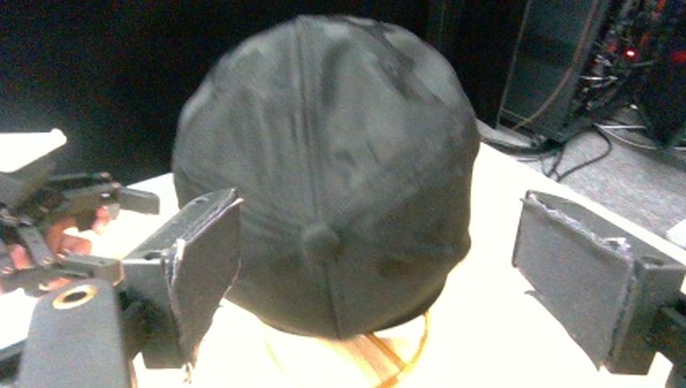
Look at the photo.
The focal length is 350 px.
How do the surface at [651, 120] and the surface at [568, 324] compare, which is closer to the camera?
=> the surface at [568, 324]
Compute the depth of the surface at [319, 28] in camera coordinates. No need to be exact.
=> approx. 16 cm
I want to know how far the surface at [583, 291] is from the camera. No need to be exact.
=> approx. 7 cm
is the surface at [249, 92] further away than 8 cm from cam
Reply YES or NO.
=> YES
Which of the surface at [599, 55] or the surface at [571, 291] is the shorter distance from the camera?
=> the surface at [571, 291]
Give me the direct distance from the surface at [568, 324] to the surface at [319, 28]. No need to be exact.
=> approx. 15 cm
